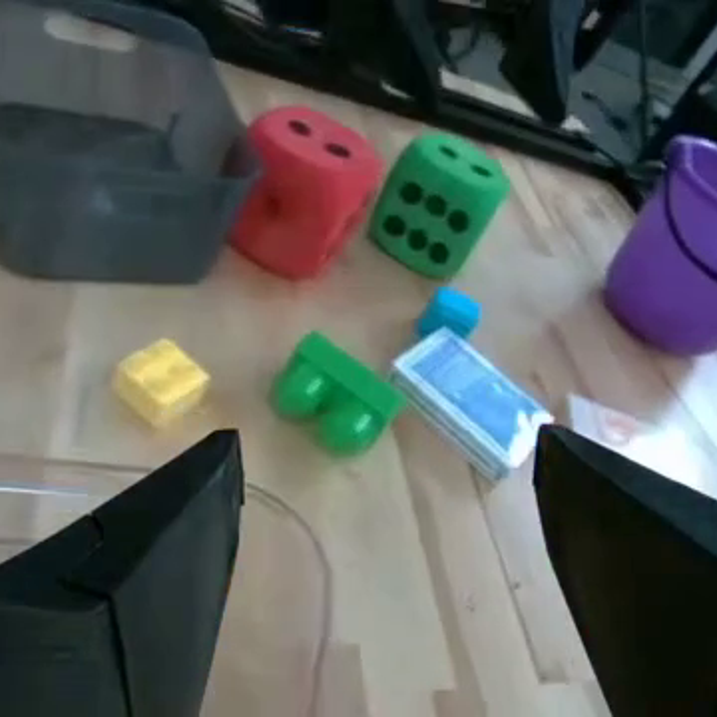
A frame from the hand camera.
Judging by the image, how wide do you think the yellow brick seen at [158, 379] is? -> 36 mm
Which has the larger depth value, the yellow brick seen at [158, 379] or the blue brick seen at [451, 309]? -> the blue brick
